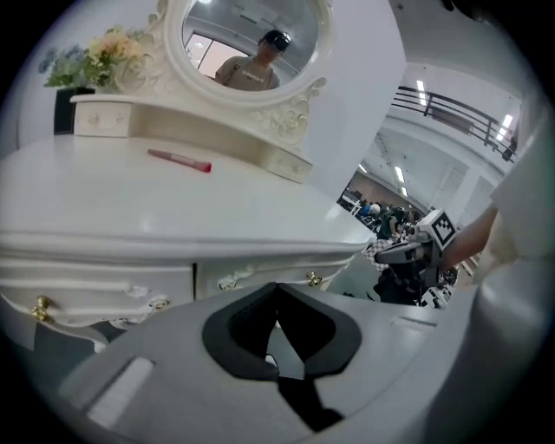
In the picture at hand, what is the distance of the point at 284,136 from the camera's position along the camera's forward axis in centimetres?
43.9

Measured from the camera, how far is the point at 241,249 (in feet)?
0.358

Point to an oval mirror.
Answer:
(251, 39)

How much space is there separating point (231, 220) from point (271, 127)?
1.400 feet

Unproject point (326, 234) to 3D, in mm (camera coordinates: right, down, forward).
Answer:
(75, 23, 194)

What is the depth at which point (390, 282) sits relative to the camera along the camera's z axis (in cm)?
73.1

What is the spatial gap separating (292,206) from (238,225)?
0.127m

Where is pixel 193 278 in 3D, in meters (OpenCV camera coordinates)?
(-0.083, 0.059, 0.110)

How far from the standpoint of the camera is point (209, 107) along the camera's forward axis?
28.0 cm

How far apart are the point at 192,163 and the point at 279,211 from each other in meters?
0.156

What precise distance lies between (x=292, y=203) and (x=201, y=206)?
0.547ft

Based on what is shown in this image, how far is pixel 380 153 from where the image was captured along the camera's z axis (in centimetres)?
325.5

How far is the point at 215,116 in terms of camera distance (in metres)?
0.239

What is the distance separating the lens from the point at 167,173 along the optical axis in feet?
0.454

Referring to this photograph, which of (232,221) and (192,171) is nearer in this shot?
(232,221)

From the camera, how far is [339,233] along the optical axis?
224 mm

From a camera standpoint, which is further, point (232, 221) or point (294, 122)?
point (294, 122)

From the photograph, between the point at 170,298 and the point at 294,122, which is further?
the point at 294,122
